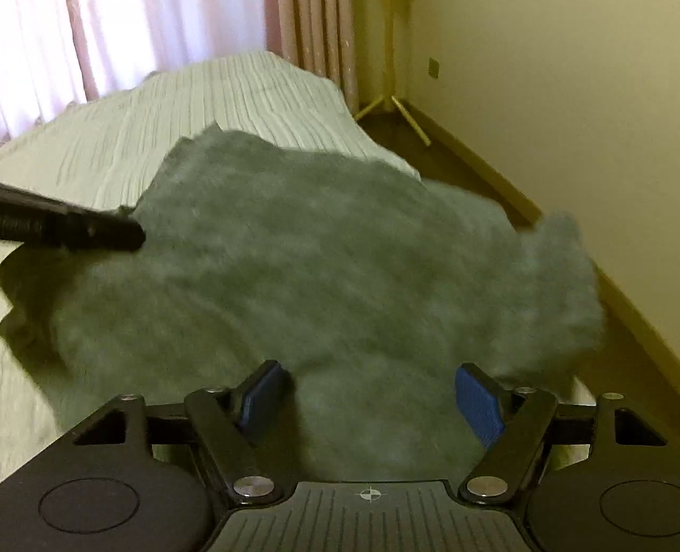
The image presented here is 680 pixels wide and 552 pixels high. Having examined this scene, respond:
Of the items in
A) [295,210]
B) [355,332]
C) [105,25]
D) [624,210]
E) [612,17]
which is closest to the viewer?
[355,332]

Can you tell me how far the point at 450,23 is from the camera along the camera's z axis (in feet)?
4.543

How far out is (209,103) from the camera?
0.778 metres

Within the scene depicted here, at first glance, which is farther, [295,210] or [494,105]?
[494,105]

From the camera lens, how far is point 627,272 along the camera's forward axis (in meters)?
0.982

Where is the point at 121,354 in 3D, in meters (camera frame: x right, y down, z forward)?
(-0.092, 0.033, 0.146)

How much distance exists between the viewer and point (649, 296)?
2.986 ft

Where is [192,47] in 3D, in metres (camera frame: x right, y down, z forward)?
(-0.655, -0.983, 1.424)

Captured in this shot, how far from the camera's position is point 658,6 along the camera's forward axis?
0.542m

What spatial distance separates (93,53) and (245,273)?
1.792 m

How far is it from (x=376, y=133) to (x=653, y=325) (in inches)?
59.76

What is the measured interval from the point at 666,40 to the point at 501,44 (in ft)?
2.257

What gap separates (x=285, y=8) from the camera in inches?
54.84

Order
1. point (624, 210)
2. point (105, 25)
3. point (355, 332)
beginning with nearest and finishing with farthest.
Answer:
point (355, 332) → point (624, 210) → point (105, 25)

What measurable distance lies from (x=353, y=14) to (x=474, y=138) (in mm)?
795

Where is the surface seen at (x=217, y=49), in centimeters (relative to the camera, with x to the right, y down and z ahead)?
(-55.0, -98.2, 146.6)

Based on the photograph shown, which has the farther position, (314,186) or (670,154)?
(670,154)

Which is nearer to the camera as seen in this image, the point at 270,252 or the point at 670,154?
the point at 270,252

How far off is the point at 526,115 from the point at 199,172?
131.2 centimetres

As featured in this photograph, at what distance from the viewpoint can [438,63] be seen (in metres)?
1.582

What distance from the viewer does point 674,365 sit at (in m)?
0.838

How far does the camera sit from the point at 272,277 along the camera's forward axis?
16.9 centimetres

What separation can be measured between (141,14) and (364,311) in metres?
1.773
